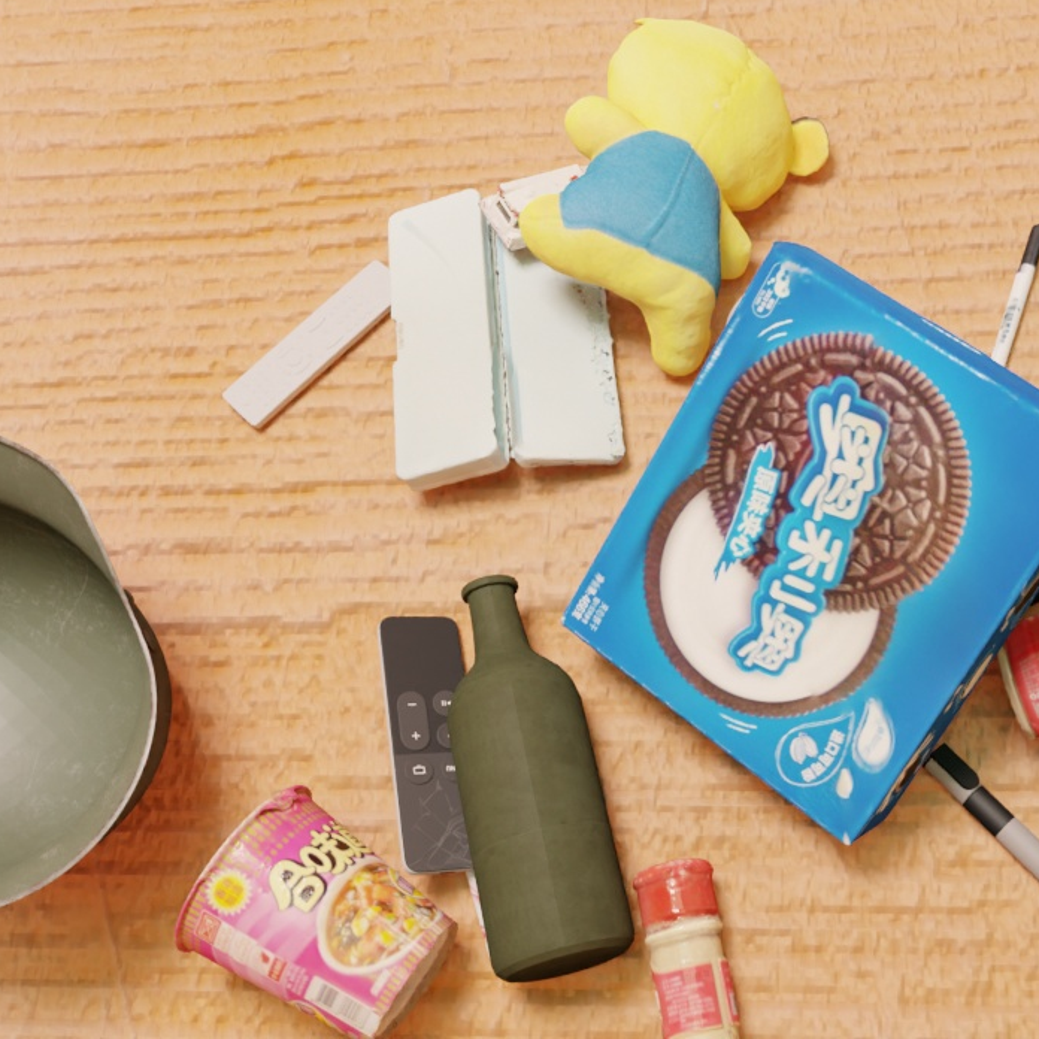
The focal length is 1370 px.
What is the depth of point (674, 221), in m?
0.781
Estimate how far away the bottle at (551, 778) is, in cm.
71.0
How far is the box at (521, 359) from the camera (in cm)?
83.1
